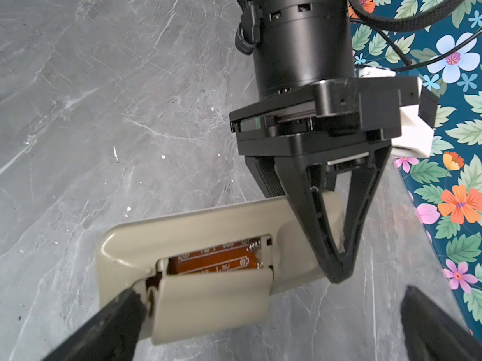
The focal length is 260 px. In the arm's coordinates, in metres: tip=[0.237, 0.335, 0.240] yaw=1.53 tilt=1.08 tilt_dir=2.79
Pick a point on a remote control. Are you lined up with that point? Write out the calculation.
Remote control: at (202, 226)
Going straight down, the gripper lands at: (227, 302)
Error right in the picture: about -0.018 m
Error up in the picture: about 0.029 m
Picture right, in the arm's axes = (cos(yaw), sin(yaw)) = (cos(1.53), sin(1.53)) = (0.041, 0.999)
Picture up, in the arm's axes = (-sin(yaw), cos(yaw)) = (-0.999, 0.041)
Move = error right * picture right + error up * picture up = -0.018 * (0.041, 0.999) + 0.029 * (-0.999, 0.041) = (-0.030, -0.017) m
Goal = tip + move = (0.237, 0.335) + (-0.030, -0.017) = (0.207, 0.318) m
Length of the move = sqrt((-0.030)^2 + (-0.017)^2) = 0.034 m
Lined up (within 0.02 m)? 0.034 >= 0.02, so no
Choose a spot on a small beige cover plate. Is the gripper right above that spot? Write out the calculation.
Small beige cover plate: at (214, 305)
Going straight down, the gripper lands at: (227, 302)
Error right in the picture: about -0.005 m
Error up in the picture: about -0.001 m
Picture right, in the arm's axes = (cos(yaw), sin(yaw)) = (cos(1.53), sin(1.53)) = (0.041, 0.999)
Picture up, in the arm's axes = (-sin(yaw), cos(yaw)) = (-0.999, 0.041)
Move = error right * picture right + error up * picture up = -0.005 * (0.041, 0.999) + (-0.001) * (-0.999, 0.041) = (0.001, -0.005) m
Goal = tip + move = (0.237, 0.335) + (0.001, -0.005) = (0.238, 0.330) m
Length of the move = sqrt(0.001^2 + (-0.005)^2) = 0.005 m
Lined up (within 0.02 m)? 0.005 < 0.02, so yes
